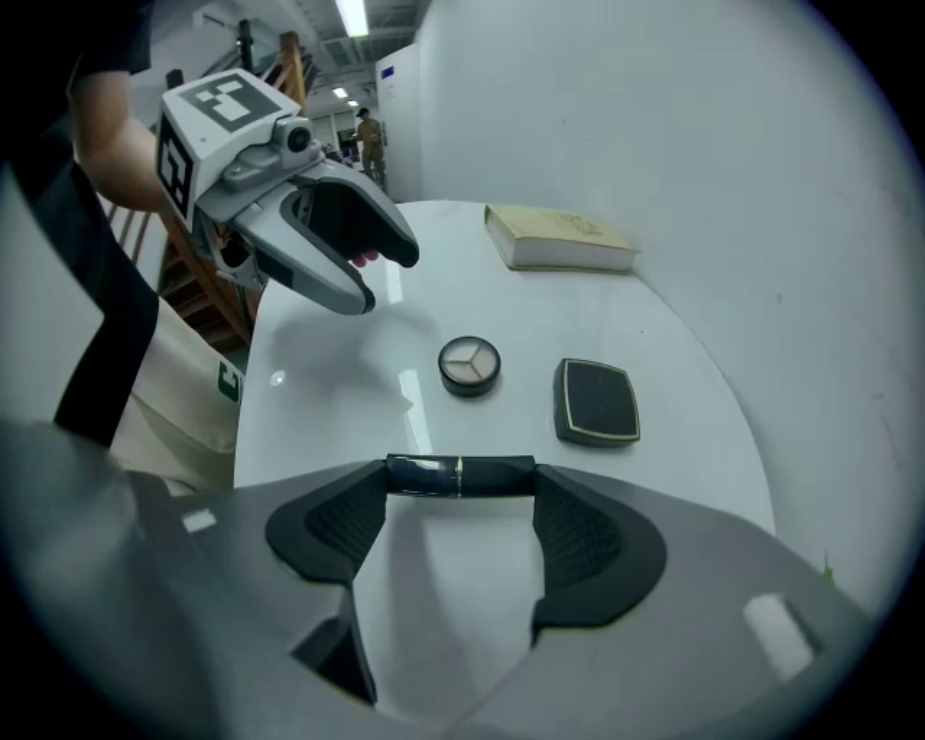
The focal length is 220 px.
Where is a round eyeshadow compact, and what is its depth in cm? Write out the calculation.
Pixel: (470, 364)
Endpoints: (440, 367), (499, 367)
Size in pixels = 499 - 440 = 59 px
Real size ≈ 4.6 cm
Depth = focal length · real size / size in pixels = 220 · 4.6 / 59 = 17.2 cm
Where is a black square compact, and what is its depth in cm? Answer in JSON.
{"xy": [597, 399], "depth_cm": 15.2}
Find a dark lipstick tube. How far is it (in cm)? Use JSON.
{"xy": [460, 474], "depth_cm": 9.7}
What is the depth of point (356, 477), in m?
0.067
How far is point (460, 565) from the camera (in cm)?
10.4
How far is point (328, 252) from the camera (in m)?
0.106
